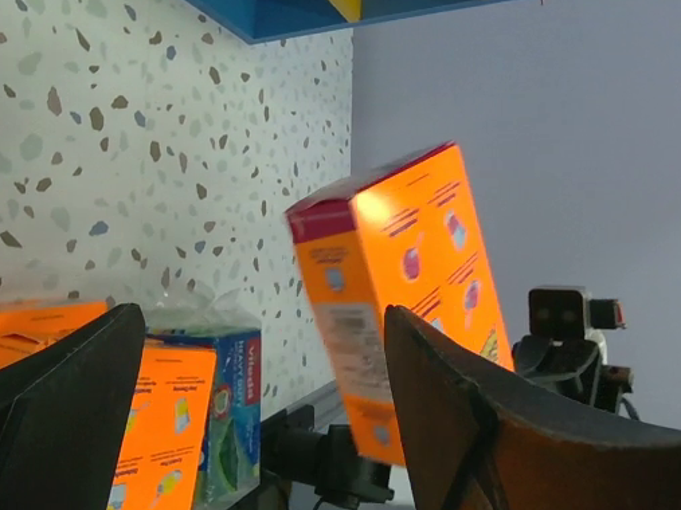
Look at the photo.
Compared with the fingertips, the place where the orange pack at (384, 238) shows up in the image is higher.
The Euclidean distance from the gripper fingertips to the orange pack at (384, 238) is 97 millimetres.
